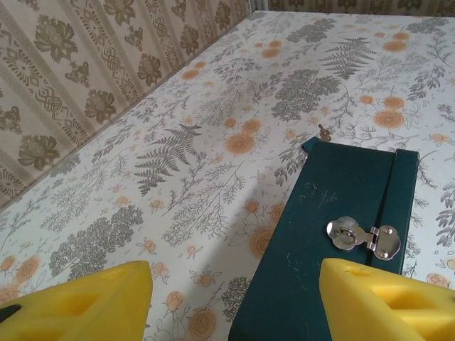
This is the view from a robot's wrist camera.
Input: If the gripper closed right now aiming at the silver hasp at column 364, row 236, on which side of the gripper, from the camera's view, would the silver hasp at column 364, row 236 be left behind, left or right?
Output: right
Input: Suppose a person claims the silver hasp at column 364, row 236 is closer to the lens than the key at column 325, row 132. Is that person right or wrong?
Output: right
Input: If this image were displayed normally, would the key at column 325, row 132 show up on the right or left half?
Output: right
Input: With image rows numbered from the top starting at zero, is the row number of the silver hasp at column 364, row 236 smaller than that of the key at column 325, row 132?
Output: no
